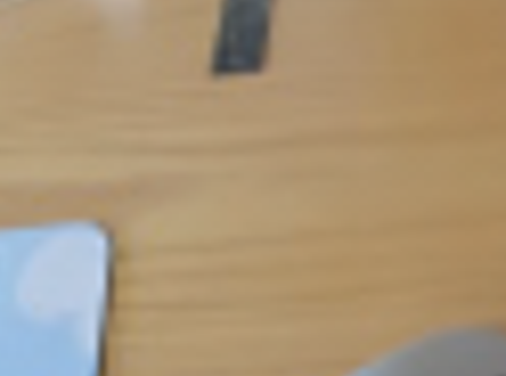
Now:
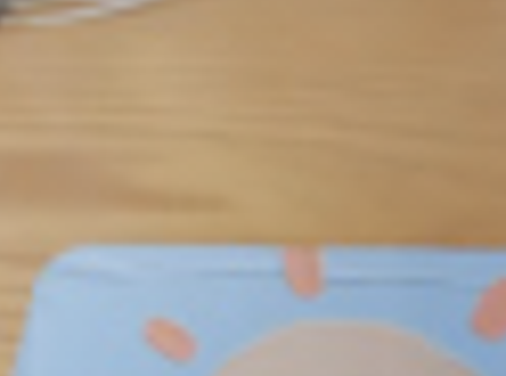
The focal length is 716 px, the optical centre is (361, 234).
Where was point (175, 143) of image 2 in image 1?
out of view
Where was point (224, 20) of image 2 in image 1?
out of view
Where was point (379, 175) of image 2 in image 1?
out of view
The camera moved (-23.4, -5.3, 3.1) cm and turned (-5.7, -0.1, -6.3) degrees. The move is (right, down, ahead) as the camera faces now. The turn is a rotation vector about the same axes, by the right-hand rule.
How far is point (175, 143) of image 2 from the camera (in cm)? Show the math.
Match in image 1: out of view, so can't triangulate
Estimated depth ~ 28.3 cm
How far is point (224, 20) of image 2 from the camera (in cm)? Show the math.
Match in image 1: out of view, so can't triangulate
Estimated depth ~ 32.0 cm
